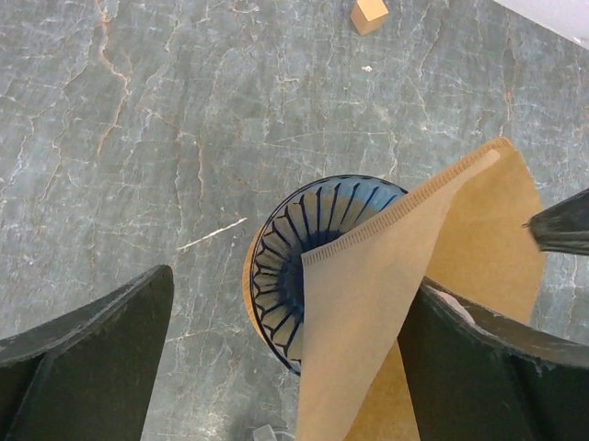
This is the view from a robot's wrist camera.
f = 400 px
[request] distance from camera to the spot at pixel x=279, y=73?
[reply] 40.0 cm.
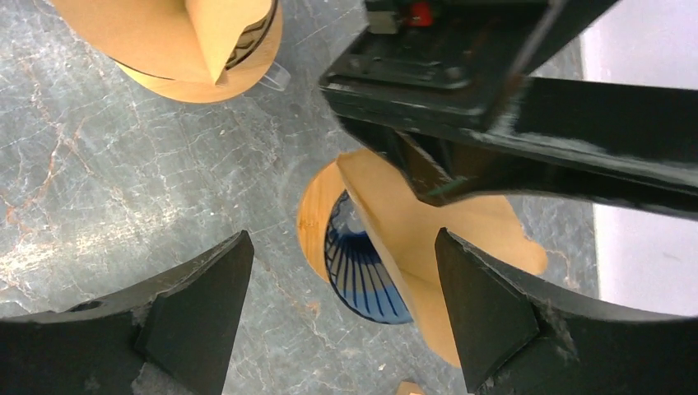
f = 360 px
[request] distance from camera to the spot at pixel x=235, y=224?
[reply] 35.8 cm.
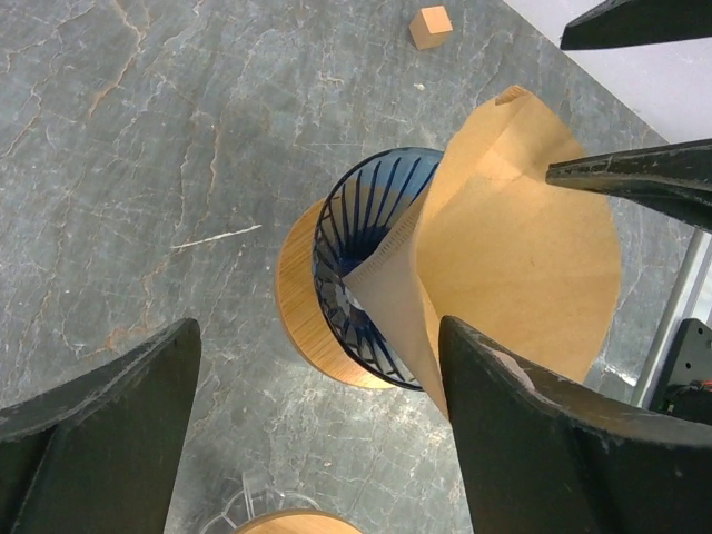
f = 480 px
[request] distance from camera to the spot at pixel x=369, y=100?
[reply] 42.4 cm.
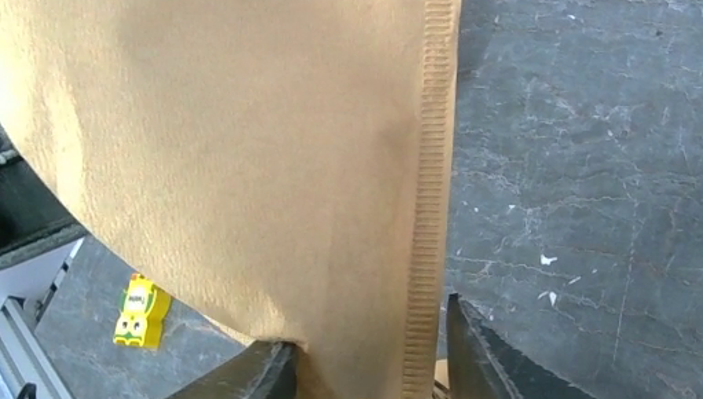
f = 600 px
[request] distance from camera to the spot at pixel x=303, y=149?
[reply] 12.1 cm.
